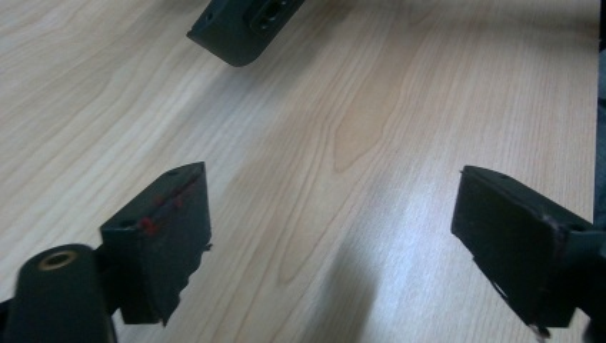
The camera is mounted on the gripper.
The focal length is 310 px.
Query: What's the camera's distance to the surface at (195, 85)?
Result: Estimated at 6.7 in.
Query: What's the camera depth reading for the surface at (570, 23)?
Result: Close to 9.0 in.
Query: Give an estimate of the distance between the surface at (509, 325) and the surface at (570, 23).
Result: 9.1 in or so.
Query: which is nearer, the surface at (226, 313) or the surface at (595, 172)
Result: The surface at (226, 313), I think.
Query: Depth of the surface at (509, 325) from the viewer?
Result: The camera is 5.0 in from the surface at (509, 325).
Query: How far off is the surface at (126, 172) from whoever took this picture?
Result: Somewhere near 5.6 in.
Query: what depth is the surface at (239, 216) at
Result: That's 5.4 in.
